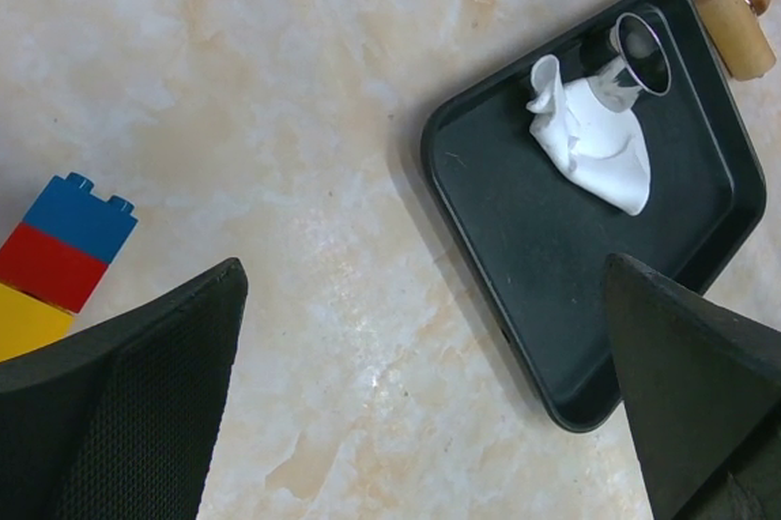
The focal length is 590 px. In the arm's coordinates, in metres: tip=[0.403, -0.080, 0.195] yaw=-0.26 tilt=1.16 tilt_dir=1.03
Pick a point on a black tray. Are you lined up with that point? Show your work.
Black tray: at (539, 230)
Going straight down, the gripper lands at: (240, 293)
Error right in the picture ≈ 0.207 m
Error up in the picture ≈ 0.049 m
Picture right, in the arm's axes = (cos(yaw), sin(yaw)) = (cos(-0.26), sin(-0.26)) = (0.966, -0.257)
Picture up, in the arm's axes = (-sin(yaw), cos(yaw)) = (0.257, 0.966)
Move = error right × picture right + error up × picture up = 0.207 × (0.966, -0.257) + 0.049 × (0.257, 0.966) = (0.213, -0.006) m
New position = tip + move = (0.403, -0.080) + (0.213, -0.006) = (0.616, -0.086) m
Length of the move = √(0.213² + (-0.006)²) = 0.213 m
Lined up (within 0.02 m)? 0.213 ≥ 0.02, so no
